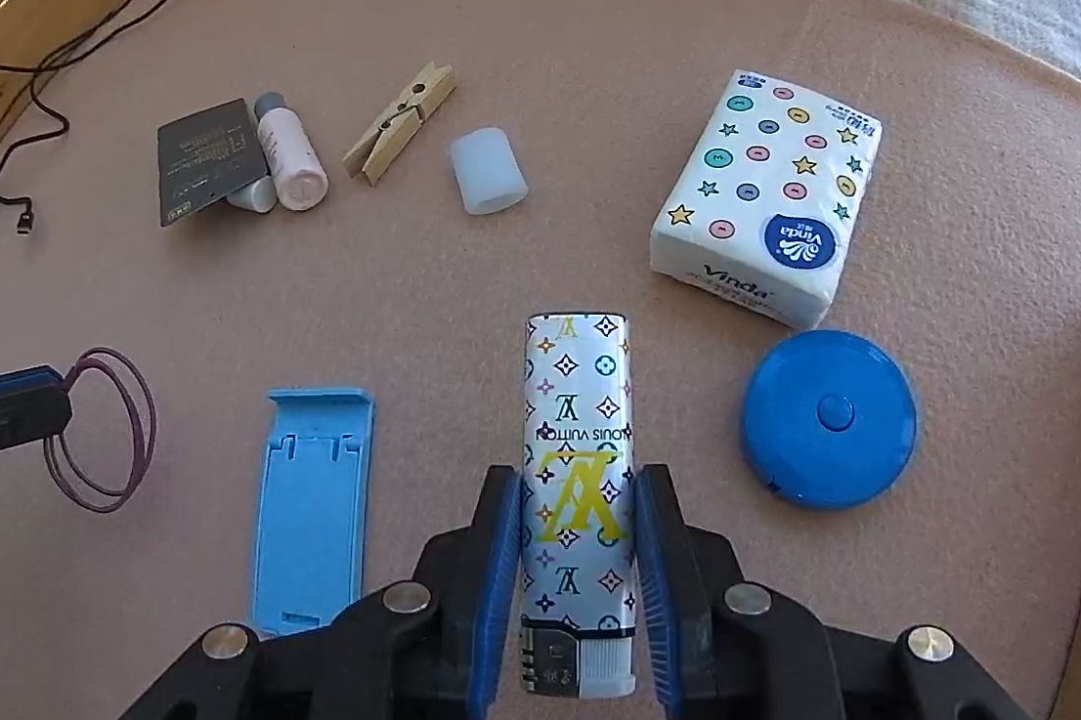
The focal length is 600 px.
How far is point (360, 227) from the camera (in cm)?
21.0
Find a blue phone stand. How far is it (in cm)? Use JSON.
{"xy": [315, 511], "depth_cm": 16.2}
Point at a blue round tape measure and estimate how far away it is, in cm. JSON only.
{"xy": [828, 418], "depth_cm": 14.7}
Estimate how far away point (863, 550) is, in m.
0.14
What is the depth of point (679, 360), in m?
0.17
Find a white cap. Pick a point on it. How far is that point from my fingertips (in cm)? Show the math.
Where the fingertips would meet: pixel (581, 494), depth: about 12.9 cm
White cap: pixel (488, 169), depth: about 19.8 cm
Forward = object depth - fingertip depth = 19.8 - 12.9 = 6.9 cm
Right of the fingertips: about -3.1 cm
Down from the fingertips: about -9.0 cm
Total distance = sqrt(forward^2 + right^2 + down^2) = sqrt(6.9^2 + (-3.1)^2 + (-9.0)^2) = 11.8 cm
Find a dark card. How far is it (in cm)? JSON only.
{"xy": [202, 159], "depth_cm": 22.2}
